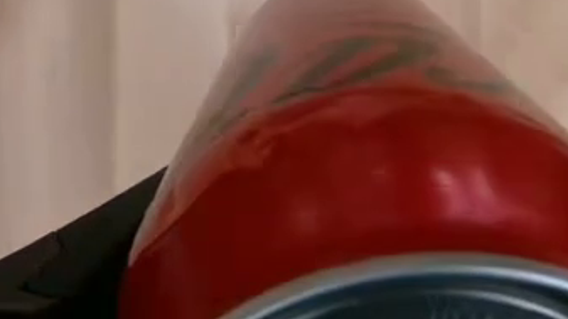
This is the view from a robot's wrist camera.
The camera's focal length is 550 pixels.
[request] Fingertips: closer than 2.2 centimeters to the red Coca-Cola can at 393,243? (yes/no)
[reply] no
